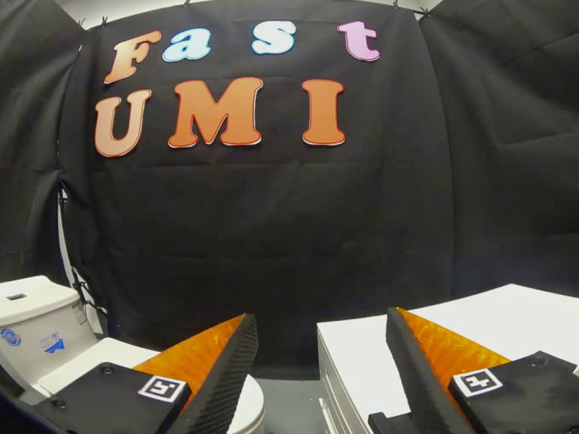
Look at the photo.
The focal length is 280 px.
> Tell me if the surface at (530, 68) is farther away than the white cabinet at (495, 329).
yes
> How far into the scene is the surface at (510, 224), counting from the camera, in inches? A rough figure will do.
31 inches
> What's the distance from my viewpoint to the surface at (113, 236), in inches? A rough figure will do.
44 inches
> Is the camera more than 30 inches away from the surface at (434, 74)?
yes
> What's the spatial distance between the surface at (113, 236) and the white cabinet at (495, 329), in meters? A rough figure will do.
1.41 meters
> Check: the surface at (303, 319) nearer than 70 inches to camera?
yes
